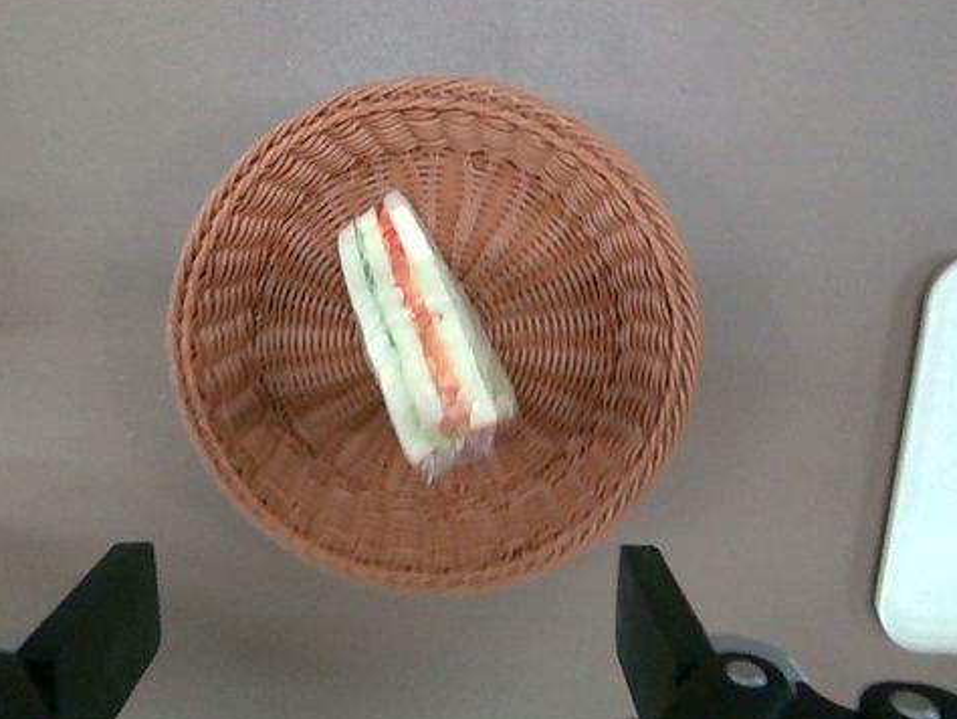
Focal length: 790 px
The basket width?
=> 29.1 centimeters
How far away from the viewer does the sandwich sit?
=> 38.6 centimeters
